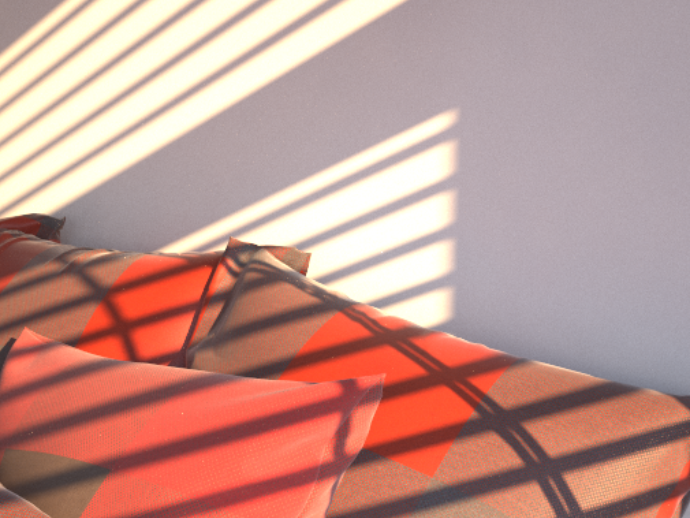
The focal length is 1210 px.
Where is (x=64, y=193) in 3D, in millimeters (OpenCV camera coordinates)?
(-567, -134, 2431)

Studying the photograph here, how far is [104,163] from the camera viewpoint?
2.33 m

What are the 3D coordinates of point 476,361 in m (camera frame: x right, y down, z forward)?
(0.16, 0.13, 1.53)

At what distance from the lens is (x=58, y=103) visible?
2413 mm

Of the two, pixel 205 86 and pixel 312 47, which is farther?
pixel 205 86

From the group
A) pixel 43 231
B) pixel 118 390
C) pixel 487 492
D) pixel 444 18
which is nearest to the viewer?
pixel 487 492

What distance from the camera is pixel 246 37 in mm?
2033

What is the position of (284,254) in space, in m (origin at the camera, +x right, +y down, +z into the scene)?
(-0.09, -0.01, 1.84)

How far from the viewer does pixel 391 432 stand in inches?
56.9

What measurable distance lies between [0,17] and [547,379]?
1.55 m

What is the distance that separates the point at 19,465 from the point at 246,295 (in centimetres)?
41

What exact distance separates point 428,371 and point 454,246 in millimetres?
322

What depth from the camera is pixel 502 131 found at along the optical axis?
5.63ft

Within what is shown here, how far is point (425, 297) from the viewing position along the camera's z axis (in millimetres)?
1833

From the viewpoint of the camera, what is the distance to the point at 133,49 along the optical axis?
224 centimetres

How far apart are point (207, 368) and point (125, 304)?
27 cm

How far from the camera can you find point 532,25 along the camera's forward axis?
1.67 metres

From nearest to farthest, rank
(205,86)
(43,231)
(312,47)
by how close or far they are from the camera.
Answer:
1. (312,47)
2. (205,86)
3. (43,231)

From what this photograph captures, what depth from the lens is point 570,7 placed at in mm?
1630

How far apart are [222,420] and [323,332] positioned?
314 mm

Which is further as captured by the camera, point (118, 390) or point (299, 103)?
point (299, 103)

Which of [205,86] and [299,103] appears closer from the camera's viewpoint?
[299,103]

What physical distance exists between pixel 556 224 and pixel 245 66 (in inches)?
25.4
